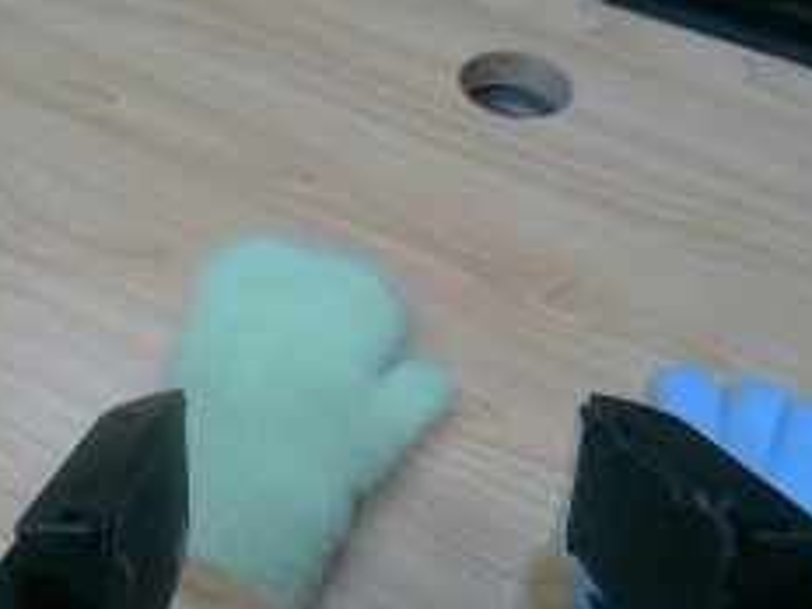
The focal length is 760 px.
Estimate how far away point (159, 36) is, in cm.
34.6
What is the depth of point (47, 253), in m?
0.272
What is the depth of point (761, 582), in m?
0.068
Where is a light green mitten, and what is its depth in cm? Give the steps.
Location: (316, 404)
Edges: (180, 337), (380, 478)
Size in the image = √((380 − 180)² + (478 − 337)²) = 245 px
Real size ≈ 7.5 cm
Distance = focal length × real size ÷ size in the image = 760 × 7.5 ÷ 245 = 23.3 cm
